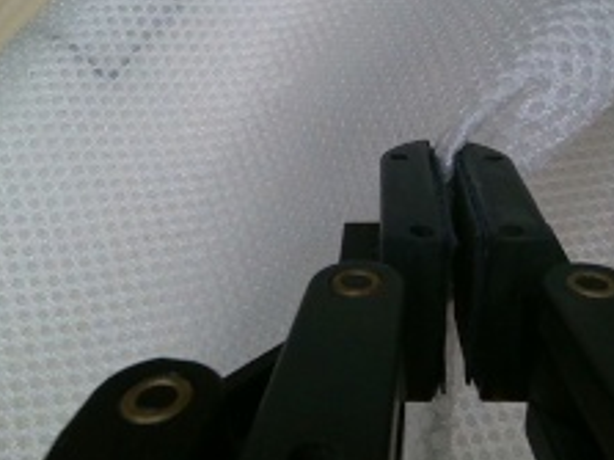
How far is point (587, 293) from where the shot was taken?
6.8 centimetres

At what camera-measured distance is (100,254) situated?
0.497ft

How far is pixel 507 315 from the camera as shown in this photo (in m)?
0.078

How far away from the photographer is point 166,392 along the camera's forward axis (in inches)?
2.60

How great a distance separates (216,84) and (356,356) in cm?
12.3

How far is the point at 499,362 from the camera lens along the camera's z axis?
0.261 ft

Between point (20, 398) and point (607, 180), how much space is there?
145 mm

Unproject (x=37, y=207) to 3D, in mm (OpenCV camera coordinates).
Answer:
(-64, -6, 155)

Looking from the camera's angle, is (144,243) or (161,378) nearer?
(161,378)

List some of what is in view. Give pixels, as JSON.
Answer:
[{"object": "white mesh cloth", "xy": [271, 70]}]

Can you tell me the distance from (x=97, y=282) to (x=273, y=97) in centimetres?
6.5

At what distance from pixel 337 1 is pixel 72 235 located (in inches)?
3.66

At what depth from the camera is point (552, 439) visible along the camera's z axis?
6.9 cm

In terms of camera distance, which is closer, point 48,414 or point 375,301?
point 375,301

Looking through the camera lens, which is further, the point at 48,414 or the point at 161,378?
the point at 48,414

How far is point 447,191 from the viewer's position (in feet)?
0.318

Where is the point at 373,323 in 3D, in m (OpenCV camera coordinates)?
(0.008, 0.010, 0.067)

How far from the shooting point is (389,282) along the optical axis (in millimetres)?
74
